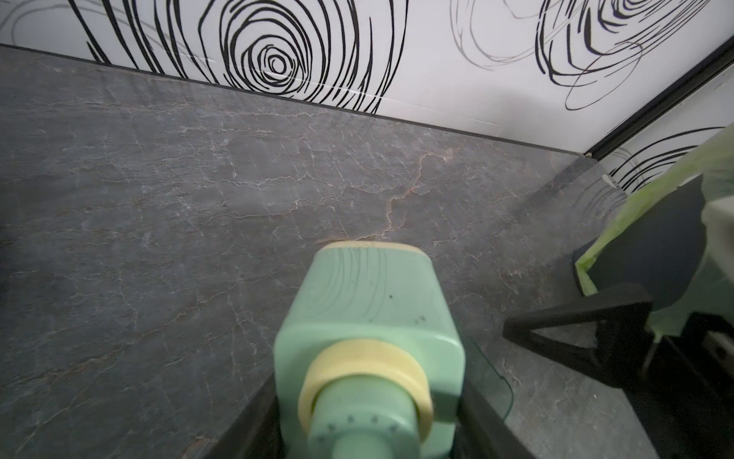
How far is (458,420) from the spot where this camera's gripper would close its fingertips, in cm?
3.4

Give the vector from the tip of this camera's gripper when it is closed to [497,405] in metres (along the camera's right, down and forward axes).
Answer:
(0.102, 0.075, 0.103)

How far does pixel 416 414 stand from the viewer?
0.207ft

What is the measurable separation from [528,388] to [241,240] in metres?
0.26

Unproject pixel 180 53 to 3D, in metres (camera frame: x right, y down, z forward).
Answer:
(-0.187, -0.170, 0.260)

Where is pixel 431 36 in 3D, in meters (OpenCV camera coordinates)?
(0.083, -0.229, 0.320)

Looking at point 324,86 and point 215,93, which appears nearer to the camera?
point 215,93

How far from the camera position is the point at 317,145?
0.27 metres

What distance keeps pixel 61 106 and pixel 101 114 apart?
0.074ft

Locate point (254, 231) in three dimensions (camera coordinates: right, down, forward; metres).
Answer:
(-0.085, 0.000, 0.197)

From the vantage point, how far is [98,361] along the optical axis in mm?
130

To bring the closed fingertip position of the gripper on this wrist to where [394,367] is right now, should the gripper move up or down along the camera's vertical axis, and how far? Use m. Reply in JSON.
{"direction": "up", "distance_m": 0.020}

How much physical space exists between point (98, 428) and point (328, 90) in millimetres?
348

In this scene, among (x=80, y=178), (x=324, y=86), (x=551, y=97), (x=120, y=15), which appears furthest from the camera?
(x=551, y=97)

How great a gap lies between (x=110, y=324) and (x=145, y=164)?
11.1cm

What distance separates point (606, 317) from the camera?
15.6 centimetres

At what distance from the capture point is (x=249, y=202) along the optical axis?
0.21 m

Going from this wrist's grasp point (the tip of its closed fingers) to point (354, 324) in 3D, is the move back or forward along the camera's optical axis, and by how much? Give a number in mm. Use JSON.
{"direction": "back", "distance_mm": 26}

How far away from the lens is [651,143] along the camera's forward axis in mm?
567

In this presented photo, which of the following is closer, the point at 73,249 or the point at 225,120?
the point at 73,249

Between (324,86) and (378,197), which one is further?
(324,86)

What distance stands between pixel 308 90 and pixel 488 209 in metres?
0.27

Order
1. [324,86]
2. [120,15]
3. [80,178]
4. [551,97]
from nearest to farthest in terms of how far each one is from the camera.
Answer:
1. [80,178]
2. [120,15]
3. [324,86]
4. [551,97]

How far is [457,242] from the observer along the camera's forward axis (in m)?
0.28

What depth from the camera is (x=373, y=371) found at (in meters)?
0.06

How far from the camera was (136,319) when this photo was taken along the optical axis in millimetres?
144

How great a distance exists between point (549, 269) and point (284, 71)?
0.39 meters
